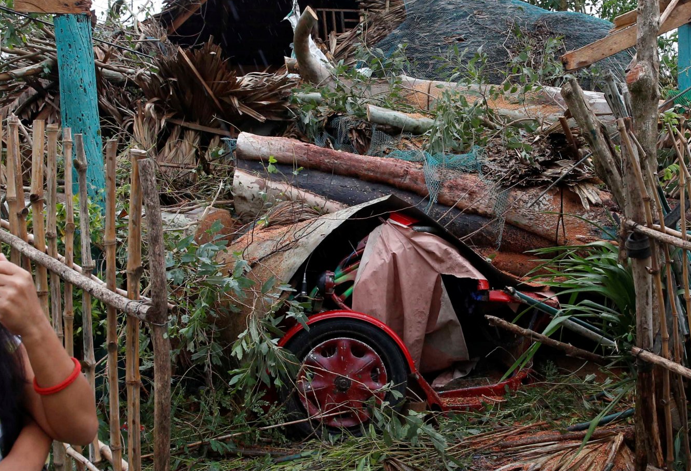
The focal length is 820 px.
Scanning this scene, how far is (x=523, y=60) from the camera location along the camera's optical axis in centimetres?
777

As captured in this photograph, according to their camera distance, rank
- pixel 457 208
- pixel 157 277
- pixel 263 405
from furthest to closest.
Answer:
pixel 457 208 > pixel 263 405 > pixel 157 277

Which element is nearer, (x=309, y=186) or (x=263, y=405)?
(x=263, y=405)

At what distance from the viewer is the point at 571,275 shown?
4.51 m

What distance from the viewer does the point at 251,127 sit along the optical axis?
25.4ft

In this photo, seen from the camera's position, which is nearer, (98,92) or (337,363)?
(337,363)

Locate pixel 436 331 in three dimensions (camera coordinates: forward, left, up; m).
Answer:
(4.66, -0.52, -0.54)

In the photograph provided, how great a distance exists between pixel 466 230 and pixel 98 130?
9.19 ft

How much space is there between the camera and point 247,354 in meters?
4.15

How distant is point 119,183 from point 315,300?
6.89 feet

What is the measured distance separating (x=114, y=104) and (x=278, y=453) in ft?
16.4

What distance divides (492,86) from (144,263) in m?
3.59

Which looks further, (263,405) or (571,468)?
(263,405)

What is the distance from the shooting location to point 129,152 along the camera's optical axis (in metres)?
2.44

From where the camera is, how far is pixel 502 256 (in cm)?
525

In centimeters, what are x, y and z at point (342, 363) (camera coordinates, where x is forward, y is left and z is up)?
(435, 1, -67)

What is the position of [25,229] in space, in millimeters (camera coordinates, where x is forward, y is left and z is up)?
(2646, 991, 22)

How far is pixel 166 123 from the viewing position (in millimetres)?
7805

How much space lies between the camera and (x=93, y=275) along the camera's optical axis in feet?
7.88

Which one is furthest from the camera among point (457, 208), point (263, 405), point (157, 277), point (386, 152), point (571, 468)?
point (386, 152)

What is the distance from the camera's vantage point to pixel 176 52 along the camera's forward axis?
26.6 ft

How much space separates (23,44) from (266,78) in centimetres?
225

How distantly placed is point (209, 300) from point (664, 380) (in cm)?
228
